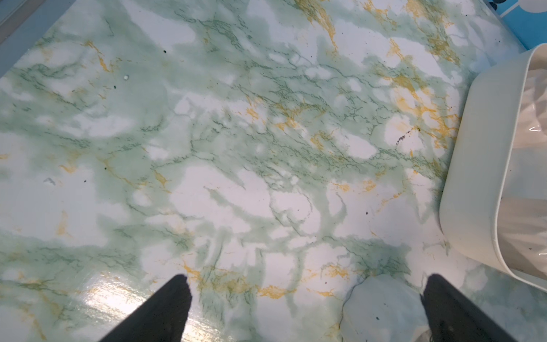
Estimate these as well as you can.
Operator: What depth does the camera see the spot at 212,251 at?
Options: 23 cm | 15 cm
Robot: 23 cm
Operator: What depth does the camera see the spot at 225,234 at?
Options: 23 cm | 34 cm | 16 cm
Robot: 23 cm
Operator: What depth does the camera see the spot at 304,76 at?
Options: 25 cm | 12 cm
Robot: 25 cm
